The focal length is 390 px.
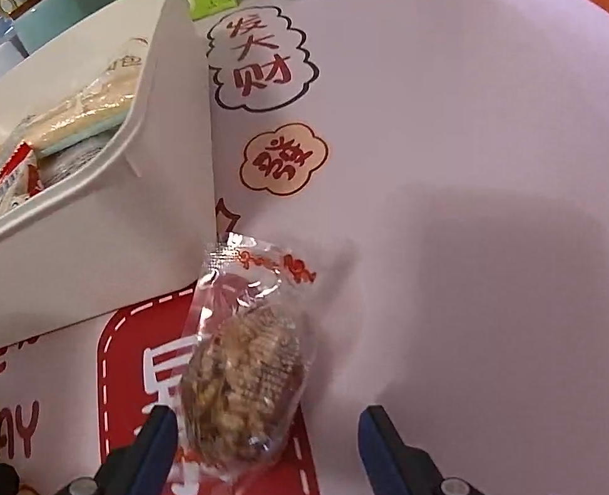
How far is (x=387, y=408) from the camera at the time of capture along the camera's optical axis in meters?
0.13

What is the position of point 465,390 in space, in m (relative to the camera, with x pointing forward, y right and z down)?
(0.125, 0.061, 0.050)

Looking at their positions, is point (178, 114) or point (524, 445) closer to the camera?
point (524, 445)

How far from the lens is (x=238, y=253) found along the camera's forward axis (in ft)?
0.52

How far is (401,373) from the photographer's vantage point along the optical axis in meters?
0.13

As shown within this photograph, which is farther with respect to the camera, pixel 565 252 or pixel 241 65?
pixel 241 65

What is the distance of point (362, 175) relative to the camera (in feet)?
0.62

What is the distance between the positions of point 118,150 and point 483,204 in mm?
153

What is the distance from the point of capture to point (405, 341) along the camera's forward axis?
14.0 cm

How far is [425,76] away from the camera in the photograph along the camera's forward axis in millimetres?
228

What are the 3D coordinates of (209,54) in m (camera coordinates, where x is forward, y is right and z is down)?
(0.310, -0.080, -0.179)

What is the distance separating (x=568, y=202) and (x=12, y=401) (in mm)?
322

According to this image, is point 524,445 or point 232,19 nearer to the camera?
point 524,445

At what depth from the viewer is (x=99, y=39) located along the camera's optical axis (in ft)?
0.83

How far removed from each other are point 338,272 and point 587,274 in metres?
0.12

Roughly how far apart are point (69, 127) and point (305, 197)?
148 millimetres

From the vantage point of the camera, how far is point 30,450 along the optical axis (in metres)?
0.14
